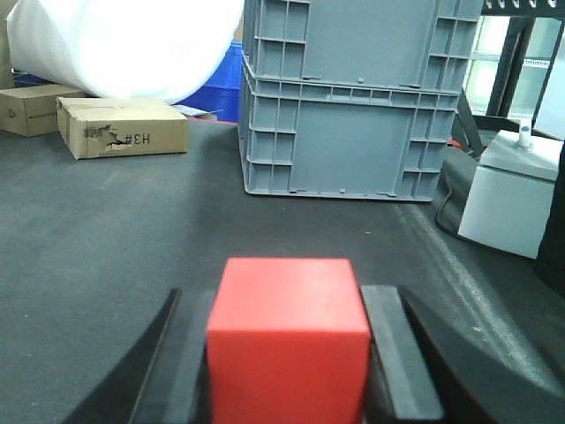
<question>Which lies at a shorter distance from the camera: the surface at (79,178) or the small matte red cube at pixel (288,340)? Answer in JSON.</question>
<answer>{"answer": "small matte red cube at pixel (288,340)"}</answer>
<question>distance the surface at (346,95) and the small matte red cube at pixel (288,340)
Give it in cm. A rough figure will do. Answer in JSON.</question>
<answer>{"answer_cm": 75}</answer>
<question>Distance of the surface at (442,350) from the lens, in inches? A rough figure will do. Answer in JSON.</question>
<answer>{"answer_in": 3}</answer>
